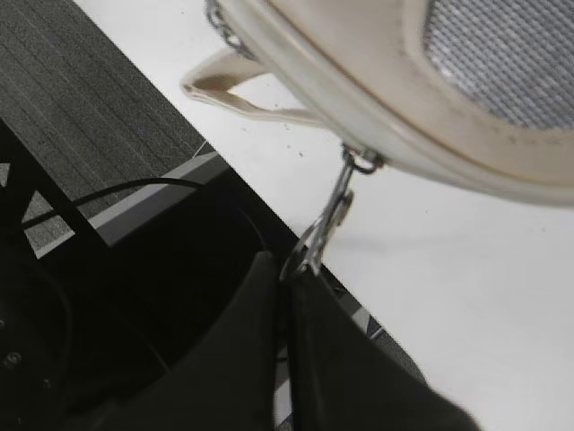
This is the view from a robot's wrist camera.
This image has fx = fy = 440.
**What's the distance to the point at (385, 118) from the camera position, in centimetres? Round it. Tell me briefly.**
From where the picture was taken, the point at (385, 118) is about 9 cm away.

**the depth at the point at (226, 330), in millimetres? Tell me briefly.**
The point at (226, 330) has a depth from the camera of 81 mm.

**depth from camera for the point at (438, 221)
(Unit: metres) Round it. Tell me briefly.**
Relative to the camera, the point at (438, 221) sits at a depth of 0.22 m.

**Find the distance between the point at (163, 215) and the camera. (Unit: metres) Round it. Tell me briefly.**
The point at (163, 215) appears at a camera distance of 0.56 m.

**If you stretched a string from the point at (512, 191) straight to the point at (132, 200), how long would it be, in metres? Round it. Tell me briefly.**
The straight-line distance between the point at (512, 191) and the point at (132, 200) is 0.70 m.

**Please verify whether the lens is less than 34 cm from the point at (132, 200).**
No.

